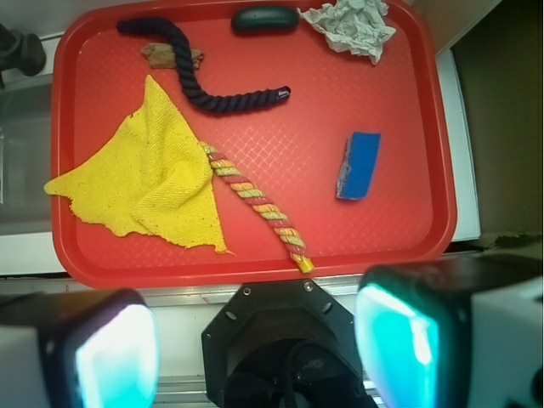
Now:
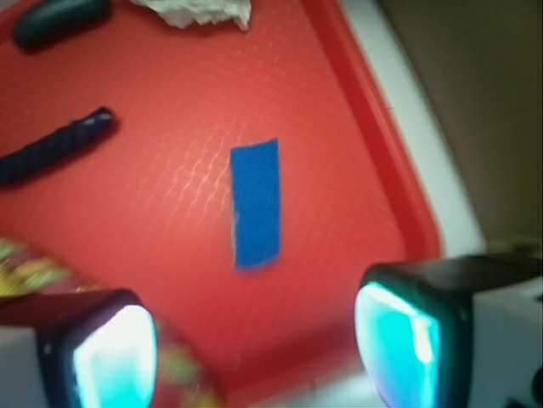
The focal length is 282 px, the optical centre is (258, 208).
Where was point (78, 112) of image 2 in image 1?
[267, 84]
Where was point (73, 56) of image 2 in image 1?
[268, 48]
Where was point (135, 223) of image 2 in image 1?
[284, 159]
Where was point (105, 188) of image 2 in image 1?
[272, 133]
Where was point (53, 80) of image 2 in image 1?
[254, 59]
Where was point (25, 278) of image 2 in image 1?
[219, 168]
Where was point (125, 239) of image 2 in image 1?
[276, 165]
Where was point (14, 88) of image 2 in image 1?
[226, 55]
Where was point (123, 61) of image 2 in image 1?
[298, 62]
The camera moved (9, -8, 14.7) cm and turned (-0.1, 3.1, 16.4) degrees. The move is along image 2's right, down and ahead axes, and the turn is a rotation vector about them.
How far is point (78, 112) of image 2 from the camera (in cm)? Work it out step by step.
In image 1: (267, 84)
Lens distortion: too large to triangulate
Depth by eye ≈ 21.9 cm
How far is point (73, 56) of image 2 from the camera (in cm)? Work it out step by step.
In image 1: (268, 48)
Lens distortion: too large to triangulate
Depth by eye ≈ 22.3 cm
